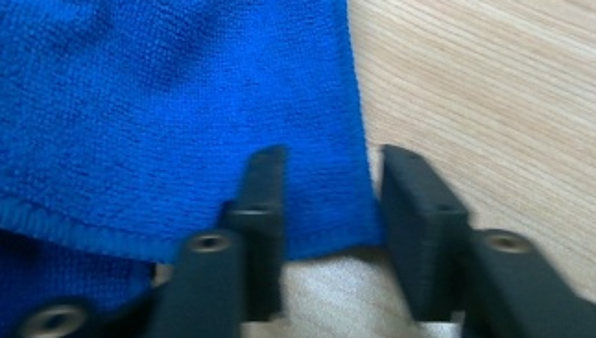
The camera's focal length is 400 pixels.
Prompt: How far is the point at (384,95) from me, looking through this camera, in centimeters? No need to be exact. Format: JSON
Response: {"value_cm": 13}

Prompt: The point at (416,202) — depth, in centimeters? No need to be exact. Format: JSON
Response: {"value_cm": 7}

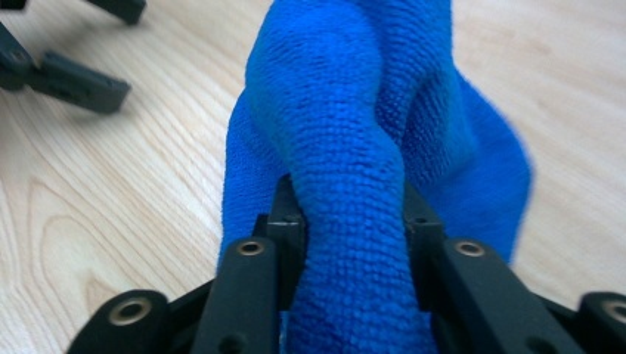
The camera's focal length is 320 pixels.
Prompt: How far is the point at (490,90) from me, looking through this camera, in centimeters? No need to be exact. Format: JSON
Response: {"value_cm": 19}

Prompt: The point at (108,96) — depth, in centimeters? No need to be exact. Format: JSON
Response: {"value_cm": 18}

